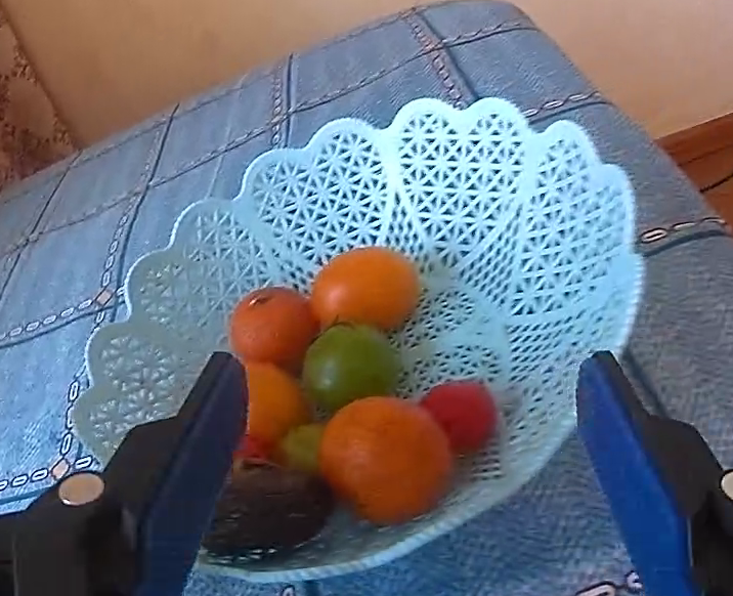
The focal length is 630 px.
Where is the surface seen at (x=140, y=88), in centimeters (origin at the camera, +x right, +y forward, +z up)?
(-46.2, 116.3, 40.8)

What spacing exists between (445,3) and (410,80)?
164mm

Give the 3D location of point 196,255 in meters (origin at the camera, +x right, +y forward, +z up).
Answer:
(-0.081, 0.292, 0.019)

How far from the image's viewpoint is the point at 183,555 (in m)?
0.088

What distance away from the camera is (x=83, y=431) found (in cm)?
21.3

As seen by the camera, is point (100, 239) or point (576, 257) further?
point (100, 239)

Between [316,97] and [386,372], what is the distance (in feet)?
0.962

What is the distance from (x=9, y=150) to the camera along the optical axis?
110.4 centimetres

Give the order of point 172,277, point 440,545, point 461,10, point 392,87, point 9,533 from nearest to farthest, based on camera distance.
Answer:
point 9,533 → point 440,545 → point 172,277 → point 392,87 → point 461,10

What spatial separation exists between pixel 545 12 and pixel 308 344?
3.543 feet

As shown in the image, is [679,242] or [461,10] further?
[461,10]

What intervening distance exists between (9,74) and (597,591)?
1.278 metres

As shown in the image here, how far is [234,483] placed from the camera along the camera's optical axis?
0.567ft

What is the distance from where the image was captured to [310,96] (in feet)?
1.522

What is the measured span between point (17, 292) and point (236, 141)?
20.8 cm

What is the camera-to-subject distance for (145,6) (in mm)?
1053

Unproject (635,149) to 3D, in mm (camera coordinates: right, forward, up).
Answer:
(137, 293, 73)

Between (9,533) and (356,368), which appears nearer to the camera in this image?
(9,533)

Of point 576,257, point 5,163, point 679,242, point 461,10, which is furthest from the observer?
point 5,163

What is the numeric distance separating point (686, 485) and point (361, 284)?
0.179 meters

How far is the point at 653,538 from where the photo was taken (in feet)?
0.258

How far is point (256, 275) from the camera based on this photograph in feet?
0.981

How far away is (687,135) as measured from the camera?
50.48 inches
